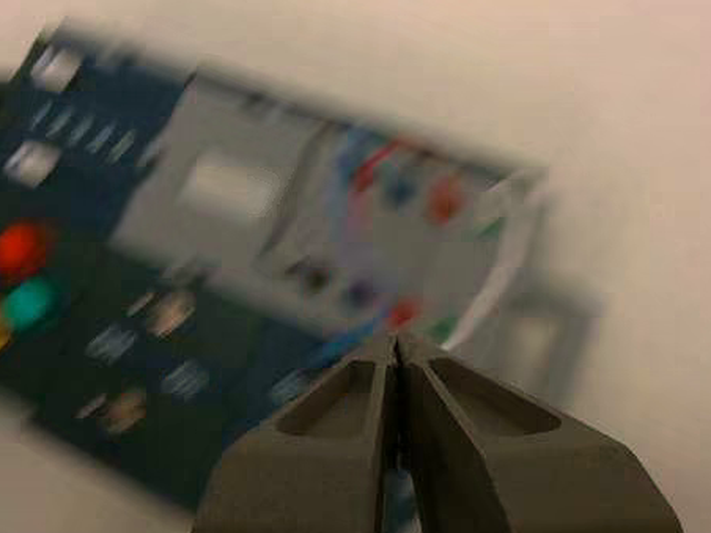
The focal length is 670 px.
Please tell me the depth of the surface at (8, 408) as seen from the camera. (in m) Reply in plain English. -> The distance from the camera to the surface at (8, 408) is 0.354 m.
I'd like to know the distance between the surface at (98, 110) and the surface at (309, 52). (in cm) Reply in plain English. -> The distance from the surface at (98, 110) to the surface at (309, 52) is 15.2 cm.
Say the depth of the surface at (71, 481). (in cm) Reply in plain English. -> In this image, the depth of the surface at (71, 481) is roughly 43.0 cm.
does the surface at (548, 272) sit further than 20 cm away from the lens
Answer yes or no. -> Yes
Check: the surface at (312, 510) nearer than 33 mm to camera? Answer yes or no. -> No
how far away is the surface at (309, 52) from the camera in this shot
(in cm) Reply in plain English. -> Along the camera's viewing axis, the surface at (309, 52) is 46.2 cm out.
